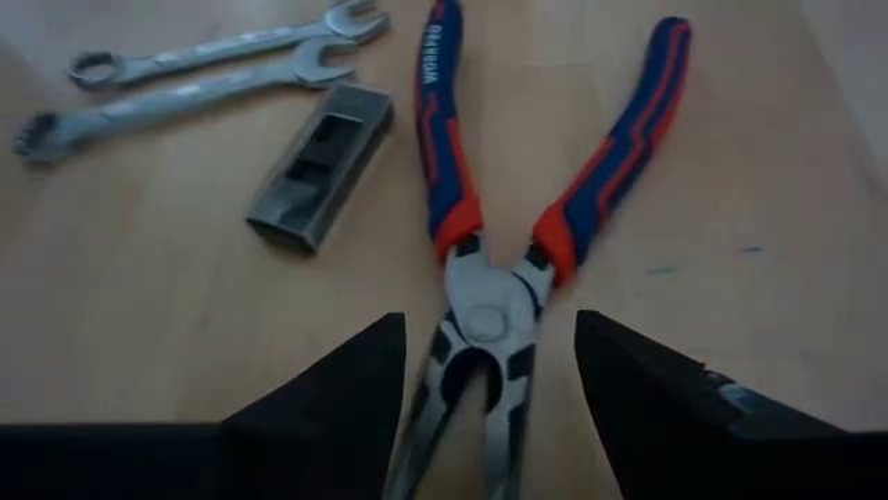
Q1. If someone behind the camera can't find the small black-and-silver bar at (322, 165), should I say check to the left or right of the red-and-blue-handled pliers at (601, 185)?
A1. left

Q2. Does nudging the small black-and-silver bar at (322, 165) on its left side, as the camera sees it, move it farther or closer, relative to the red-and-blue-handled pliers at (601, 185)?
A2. closer

